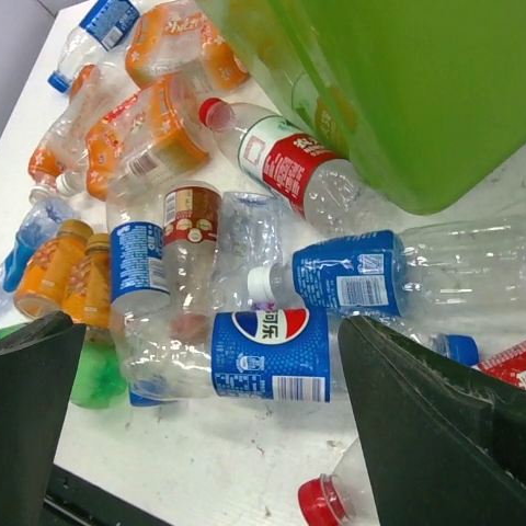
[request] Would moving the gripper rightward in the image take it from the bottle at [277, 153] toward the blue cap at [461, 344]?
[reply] Yes.
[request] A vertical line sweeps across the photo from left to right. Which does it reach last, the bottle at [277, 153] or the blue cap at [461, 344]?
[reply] The blue cap.
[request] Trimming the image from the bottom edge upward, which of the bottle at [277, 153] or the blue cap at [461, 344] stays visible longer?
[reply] The bottle.
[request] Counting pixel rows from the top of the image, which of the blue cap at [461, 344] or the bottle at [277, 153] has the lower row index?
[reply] The bottle.
